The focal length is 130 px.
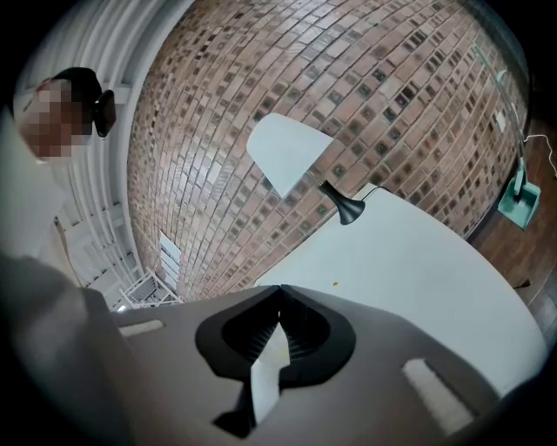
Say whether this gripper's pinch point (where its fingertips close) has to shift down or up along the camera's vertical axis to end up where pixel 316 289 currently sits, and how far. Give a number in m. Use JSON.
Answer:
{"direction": "down", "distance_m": 0.110}

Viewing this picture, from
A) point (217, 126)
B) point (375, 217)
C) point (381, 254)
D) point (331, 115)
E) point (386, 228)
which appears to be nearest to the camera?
point (381, 254)

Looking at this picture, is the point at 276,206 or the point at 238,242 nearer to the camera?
the point at 276,206

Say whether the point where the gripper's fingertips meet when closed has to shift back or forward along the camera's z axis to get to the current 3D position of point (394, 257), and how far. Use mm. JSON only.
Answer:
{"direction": "forward", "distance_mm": 62}

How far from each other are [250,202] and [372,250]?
0.507 metres

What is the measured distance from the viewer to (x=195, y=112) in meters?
0.465

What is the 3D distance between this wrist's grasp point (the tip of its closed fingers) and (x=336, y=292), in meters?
0.192

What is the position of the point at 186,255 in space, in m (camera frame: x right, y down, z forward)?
(-0.796, 0.293, 0.964)

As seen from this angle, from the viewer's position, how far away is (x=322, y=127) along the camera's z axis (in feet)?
1.287

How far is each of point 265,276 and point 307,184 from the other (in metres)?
0.538

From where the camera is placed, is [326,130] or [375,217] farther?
[326,130]

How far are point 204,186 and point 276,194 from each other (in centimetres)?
39.3

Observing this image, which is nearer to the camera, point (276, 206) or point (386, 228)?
point (386, 228)

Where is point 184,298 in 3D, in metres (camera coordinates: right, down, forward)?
(-1.471, 1.181, 1.578)

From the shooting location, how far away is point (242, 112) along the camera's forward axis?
1.411 ft

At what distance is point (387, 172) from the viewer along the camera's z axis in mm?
389

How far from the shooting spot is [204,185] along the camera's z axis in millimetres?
623

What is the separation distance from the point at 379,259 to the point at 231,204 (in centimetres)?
61.5

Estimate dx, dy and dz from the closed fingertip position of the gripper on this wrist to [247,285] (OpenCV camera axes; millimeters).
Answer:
(-227, 407, 770)

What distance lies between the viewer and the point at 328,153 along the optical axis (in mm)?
426

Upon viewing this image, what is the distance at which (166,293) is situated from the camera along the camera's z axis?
6.155 feet

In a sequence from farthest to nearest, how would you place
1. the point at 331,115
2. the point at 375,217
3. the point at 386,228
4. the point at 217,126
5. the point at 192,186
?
the point at 192,186, the point at 217,126, the point at 331,115, the point at 375,217, the point at 386,228

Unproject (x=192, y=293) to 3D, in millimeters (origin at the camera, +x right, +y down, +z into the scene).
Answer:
(-1069, 880, 1318)

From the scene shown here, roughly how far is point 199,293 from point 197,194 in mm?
1203

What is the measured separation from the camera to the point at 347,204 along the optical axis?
1.188 ft

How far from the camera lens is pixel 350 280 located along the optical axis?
8.73 inches

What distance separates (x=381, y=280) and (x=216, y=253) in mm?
892
